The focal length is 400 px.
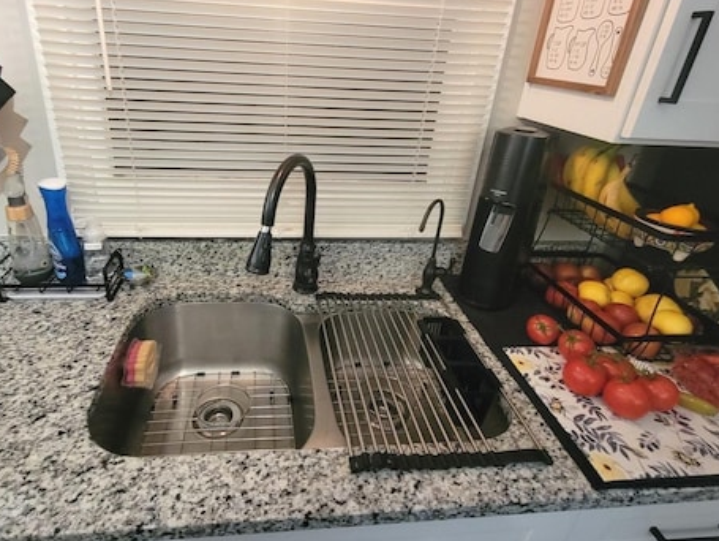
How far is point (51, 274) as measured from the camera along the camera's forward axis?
3.10 feet

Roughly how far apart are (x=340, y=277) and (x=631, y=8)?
2.86 ft

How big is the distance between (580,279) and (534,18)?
70cm

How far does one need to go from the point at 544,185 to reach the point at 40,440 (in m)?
1.31

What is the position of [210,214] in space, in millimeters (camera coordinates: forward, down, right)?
(1052, -158, -415)

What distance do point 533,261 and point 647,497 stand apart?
65 cm

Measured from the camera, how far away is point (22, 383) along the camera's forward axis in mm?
721

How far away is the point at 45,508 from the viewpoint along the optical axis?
1.83 ft

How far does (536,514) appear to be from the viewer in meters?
0.77

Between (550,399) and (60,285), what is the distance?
45.3 inches

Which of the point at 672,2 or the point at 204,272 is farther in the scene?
the point at 204,272

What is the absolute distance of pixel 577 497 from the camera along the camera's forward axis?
29.1 inches

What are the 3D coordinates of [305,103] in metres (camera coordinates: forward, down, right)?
(0.97, -0.43, -0.14)

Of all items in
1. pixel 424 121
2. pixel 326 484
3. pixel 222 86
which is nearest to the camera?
pixel 326 484

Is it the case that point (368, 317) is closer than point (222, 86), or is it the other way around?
point (222, 86)

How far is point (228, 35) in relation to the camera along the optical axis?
2.82ft

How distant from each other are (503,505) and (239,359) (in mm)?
714

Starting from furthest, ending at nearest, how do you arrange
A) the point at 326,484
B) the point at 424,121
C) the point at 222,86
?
the point at 424,121 > the point at 222,86 > the point at 326,484

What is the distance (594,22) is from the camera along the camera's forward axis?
0.86 metres

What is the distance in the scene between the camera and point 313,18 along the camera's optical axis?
0.89 metres

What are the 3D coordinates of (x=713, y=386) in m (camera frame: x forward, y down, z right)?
(0.94, 0.22, 0.69)

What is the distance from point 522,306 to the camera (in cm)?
120

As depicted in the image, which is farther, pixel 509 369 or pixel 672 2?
pixel 509 369
